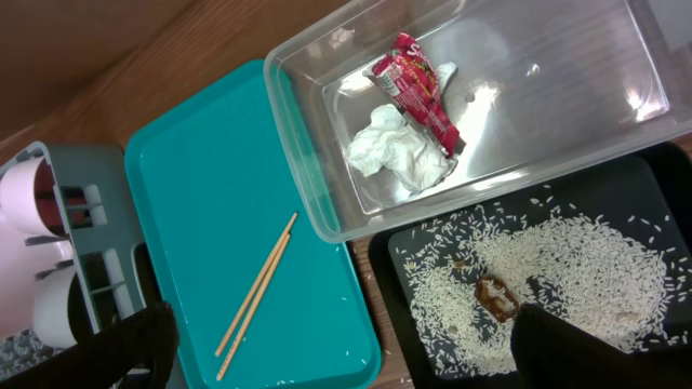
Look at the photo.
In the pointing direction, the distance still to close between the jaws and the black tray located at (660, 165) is 20.5 centimeters.
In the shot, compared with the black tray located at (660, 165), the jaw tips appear lower.
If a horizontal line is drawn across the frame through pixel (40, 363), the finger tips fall above it.
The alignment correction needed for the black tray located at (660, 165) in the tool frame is 26.5 centimeters to the right and 2.9 centimeters down.
